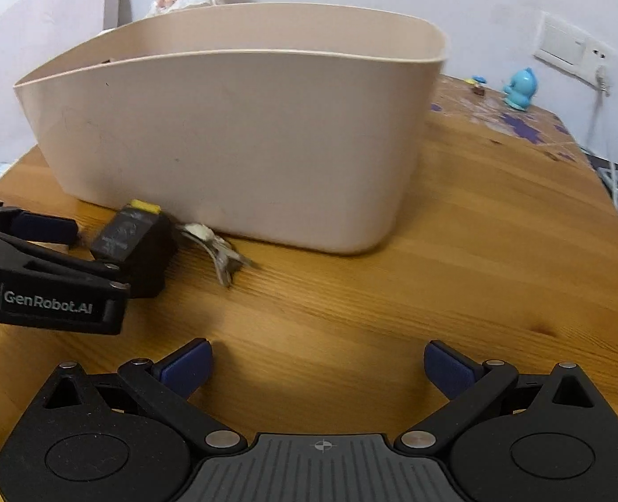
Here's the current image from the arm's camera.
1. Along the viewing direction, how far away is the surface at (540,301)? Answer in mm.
Close to 172mm.
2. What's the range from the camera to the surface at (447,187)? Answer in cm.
24cm.
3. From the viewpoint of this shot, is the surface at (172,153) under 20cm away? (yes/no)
yes
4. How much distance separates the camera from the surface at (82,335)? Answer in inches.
6in from the camera.
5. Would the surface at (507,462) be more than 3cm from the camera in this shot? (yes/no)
yes
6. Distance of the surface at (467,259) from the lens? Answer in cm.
Close to 19cm.
